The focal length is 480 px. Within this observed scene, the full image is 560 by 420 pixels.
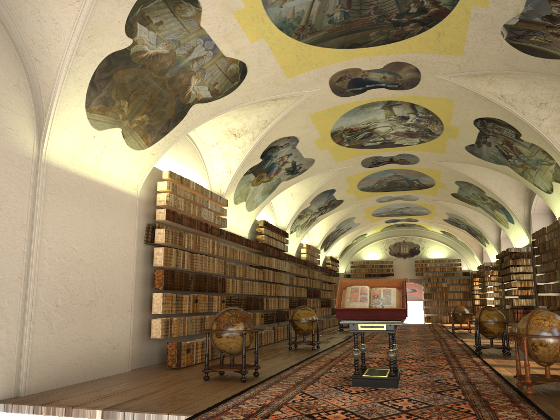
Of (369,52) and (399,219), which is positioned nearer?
(369,52)

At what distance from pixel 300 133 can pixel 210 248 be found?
15.9ft

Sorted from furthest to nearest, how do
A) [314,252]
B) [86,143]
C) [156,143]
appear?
[314,252] → [156,143] → [86,143]

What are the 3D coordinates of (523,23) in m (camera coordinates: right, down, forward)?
(4.70, -3.79, 9.35)

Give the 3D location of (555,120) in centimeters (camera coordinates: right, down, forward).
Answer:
(731, -263, 1288)

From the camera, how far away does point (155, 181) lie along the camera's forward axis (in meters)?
12.7

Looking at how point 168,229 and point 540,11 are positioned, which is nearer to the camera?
point 540,11

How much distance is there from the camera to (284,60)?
11597 mm

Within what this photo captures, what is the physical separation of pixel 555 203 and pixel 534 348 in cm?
933

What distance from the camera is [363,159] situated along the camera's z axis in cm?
2027

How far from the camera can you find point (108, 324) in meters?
10.3

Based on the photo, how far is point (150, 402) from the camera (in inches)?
297

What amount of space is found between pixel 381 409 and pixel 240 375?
4117 mm

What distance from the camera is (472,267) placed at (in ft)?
123

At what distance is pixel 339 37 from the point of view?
434 inches

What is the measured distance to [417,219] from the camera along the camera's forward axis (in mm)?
34754

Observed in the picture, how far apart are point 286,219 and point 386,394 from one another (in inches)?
617

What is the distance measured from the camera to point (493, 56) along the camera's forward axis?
1090cm

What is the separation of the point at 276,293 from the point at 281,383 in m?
11.8

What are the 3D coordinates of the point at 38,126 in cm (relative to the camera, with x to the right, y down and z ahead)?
(-436, -169, 873)

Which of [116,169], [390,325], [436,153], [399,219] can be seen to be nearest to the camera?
[390,325]

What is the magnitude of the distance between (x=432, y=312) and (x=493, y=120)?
2540 cm
